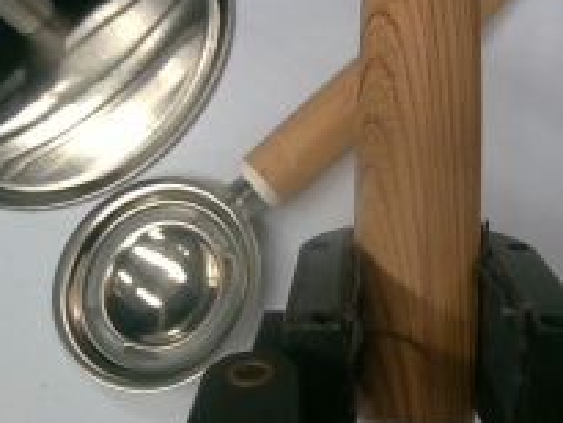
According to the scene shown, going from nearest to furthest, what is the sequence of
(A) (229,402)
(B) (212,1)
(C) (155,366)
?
(A) (229,402), (C) (155,366), (B) (212,1)

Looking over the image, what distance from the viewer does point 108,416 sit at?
0.21m

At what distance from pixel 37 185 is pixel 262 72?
0.10m

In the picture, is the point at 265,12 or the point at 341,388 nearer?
the point at 341,388

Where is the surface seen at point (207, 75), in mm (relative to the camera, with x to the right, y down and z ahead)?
(-27, -52, 238)

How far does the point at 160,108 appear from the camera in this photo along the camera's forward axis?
9.41 inches

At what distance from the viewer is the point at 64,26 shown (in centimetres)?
25.8

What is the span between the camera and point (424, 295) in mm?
92

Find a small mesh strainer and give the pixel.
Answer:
(418,133)

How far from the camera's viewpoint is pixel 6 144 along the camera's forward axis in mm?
256

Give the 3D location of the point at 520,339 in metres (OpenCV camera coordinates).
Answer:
(0.030, 0.016, 0.072)

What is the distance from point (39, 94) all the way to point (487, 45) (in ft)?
0.58

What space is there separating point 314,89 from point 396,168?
0.13 m

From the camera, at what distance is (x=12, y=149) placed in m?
0.25

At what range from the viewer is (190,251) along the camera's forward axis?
0.679 feet

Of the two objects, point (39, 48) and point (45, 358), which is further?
point (39, 48)

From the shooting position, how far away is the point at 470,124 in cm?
9.7

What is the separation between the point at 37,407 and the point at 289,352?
0.18 meters
